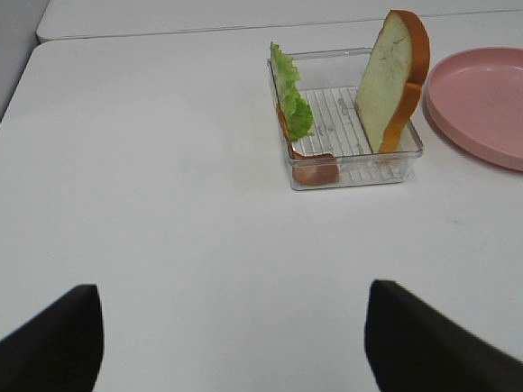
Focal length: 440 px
What lateral correction lines the TCP up with the lettuce leaf? -> Right: 7.7 cm.
How far left or right should I steer the arm to line up with the bread slice near column 398, row 68? -> Right: 16.6 cm.
Gripper-frame vertical error to the orange crust near column 419, row 38? -> Up: 6.2 cm.
how far left-right is the orange crust near column 419, row 38 relative to the hand -> Right: 17.6 cm.
From the fingertips, how far forward (along the gripper axis) is the bread slice near column 398, row 68? -> 34.9 cm.
